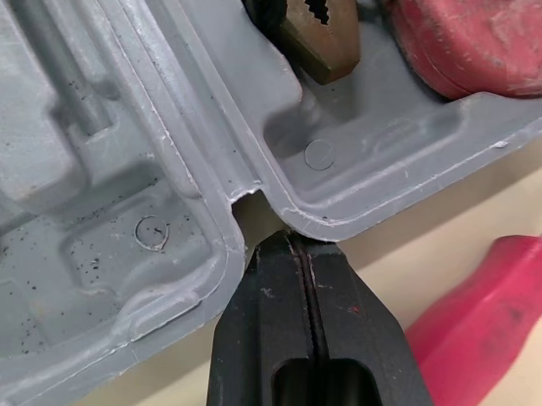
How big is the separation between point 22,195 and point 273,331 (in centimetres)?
6.4

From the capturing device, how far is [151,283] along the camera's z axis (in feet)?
0.30

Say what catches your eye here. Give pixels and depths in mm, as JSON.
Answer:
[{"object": "red tool handle", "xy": [491, 299], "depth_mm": 95}]

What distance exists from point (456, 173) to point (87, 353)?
3.55 inches

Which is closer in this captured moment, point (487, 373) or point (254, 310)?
point (254, 310)

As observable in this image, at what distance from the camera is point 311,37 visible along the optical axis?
8.5 cm

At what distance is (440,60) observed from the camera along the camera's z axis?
95 millimetres

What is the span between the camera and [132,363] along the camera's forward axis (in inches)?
2.99

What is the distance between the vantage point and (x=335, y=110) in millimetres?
99

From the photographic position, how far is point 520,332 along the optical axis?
94 millimetres

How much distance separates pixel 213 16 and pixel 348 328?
0.07 m

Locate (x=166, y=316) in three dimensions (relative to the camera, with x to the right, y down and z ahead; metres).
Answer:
(-0.022, 0.024, 0.080)

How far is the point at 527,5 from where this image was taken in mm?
92

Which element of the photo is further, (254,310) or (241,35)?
(241,35)

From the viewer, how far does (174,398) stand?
0.10 metres

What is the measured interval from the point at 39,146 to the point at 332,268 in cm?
6.9

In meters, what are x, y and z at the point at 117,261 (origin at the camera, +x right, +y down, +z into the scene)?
(-0.037, 0.014, 0.091)
